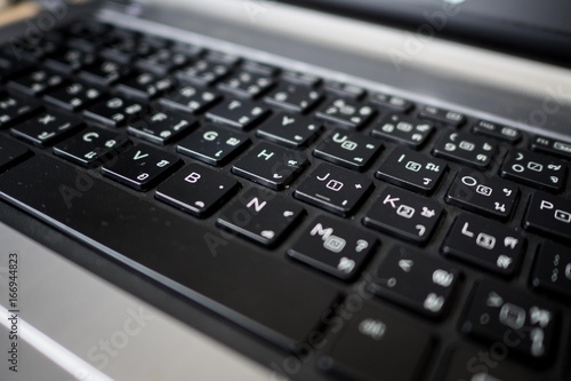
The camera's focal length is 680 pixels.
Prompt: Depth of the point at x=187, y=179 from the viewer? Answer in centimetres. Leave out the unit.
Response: 12.3

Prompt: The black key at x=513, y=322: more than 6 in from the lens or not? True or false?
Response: false

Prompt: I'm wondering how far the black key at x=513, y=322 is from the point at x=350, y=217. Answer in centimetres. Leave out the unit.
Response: 3.1

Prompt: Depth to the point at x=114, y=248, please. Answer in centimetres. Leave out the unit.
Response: 11.0

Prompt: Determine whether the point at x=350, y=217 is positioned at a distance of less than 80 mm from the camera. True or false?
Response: false

